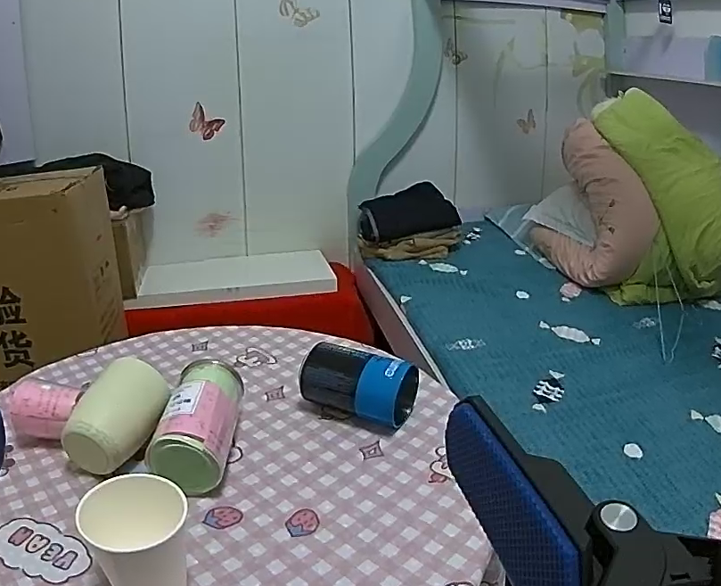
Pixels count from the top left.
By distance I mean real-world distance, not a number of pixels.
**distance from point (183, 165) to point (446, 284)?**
1.00 m.

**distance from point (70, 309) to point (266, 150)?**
0.96 m.

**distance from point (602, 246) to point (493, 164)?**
0.72 m.

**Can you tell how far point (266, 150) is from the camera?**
1.89 m.

